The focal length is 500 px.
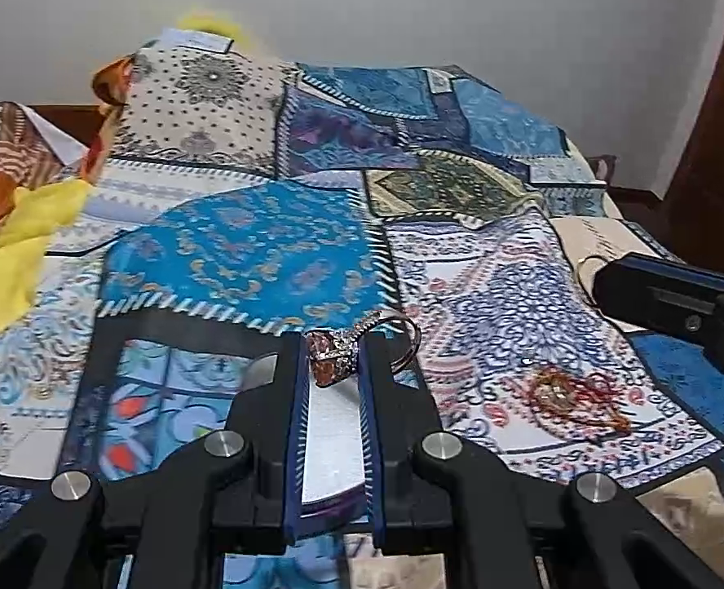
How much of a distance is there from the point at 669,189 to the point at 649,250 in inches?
78.84

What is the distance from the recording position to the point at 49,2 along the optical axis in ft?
3.640

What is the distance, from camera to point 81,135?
84.9cm

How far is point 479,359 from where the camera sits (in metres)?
0.311

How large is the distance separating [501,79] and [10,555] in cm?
187.4

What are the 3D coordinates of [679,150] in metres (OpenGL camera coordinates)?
(1.540, 0.628, -1.987)

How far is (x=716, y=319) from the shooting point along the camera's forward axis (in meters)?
0.114

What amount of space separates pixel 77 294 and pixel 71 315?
1.6cm

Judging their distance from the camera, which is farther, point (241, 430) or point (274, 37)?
point (274, 37)

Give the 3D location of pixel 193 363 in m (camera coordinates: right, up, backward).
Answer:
(-0.104, -0.045, -0.301)

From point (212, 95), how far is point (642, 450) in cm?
63.8

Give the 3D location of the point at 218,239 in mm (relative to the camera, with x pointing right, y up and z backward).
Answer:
(-115, 43, -388)

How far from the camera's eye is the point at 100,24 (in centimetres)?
121.1

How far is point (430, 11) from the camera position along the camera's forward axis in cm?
143.0

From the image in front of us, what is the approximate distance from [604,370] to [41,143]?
39.37 inches

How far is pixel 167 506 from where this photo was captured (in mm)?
67

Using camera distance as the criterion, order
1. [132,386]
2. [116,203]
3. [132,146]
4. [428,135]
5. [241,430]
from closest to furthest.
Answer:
[241,430] → [132,386] → [116,203] → [132,146] → [428,135]

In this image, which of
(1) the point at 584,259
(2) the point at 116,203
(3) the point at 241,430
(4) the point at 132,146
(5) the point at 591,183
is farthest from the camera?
(5) the point at 591,183

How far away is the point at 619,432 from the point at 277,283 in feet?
0.866

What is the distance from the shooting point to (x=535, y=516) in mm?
71

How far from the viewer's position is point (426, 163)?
62.6cm

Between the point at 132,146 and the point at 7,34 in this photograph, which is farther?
the point at 7,34

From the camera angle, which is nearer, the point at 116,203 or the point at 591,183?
the point at 116,203
